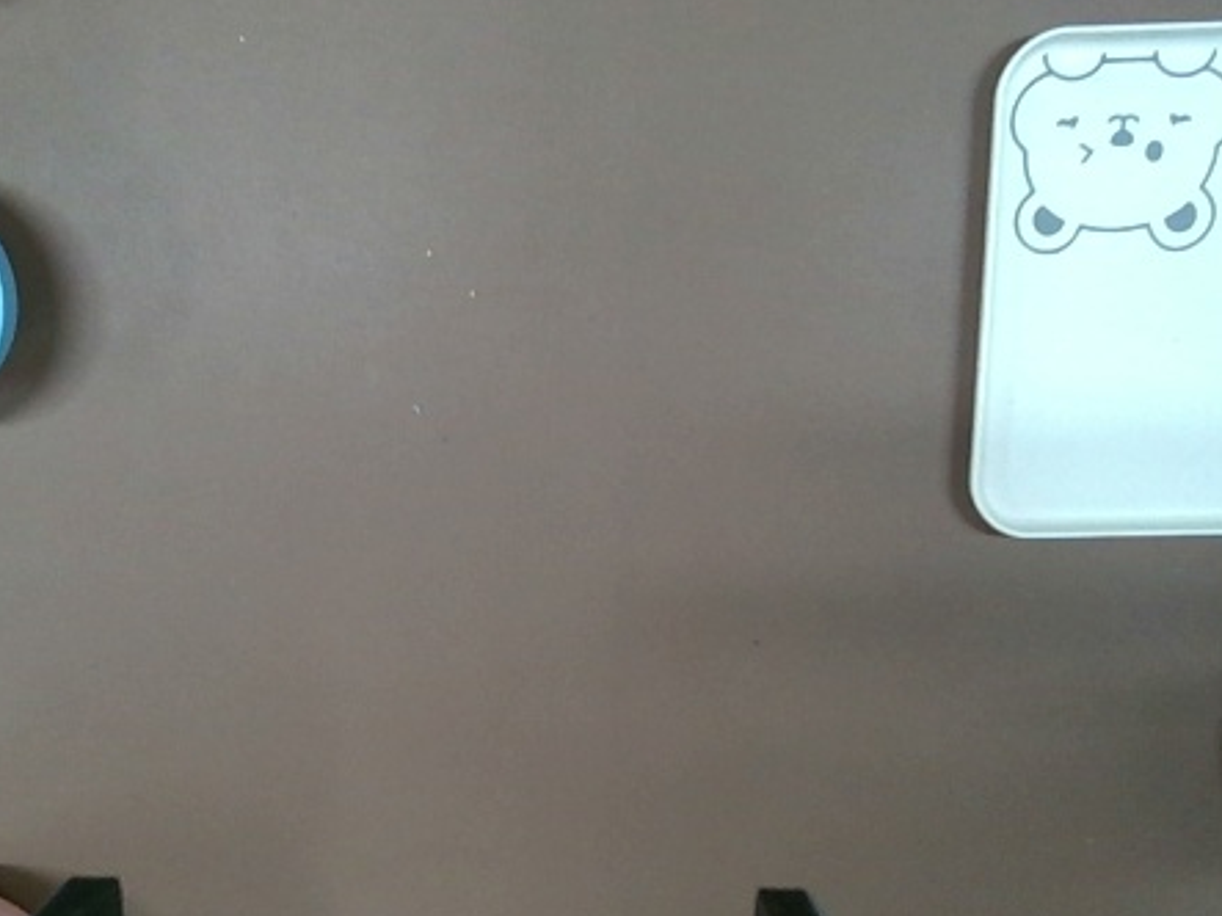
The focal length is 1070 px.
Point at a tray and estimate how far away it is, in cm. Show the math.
Pixel: (1182, 233)
Edge pixels: (1176, 26), (1176, 533)
Apparent size = 533 − 26 = 507 px
Real size ≈ 26.9 cm
Distance = focal length × real size ÷ apparent size = 1070 × 26.9 ÷ 507 = 56.8 cm
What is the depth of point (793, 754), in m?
0.640
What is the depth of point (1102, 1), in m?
0.548
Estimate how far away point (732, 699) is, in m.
0.635
